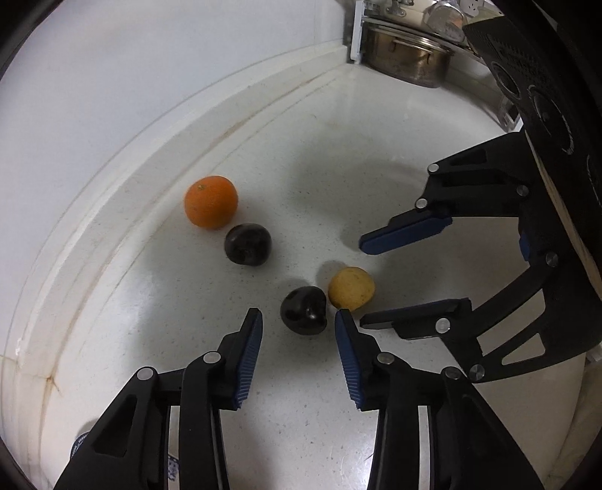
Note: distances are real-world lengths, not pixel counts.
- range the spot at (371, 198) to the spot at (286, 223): 8 cm
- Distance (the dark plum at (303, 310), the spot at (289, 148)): 17 cm
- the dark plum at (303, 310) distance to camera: 12 cm
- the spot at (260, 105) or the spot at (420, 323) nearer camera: the spot at (420, 323)
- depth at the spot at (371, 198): 18 cm
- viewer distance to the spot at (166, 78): 13 cm
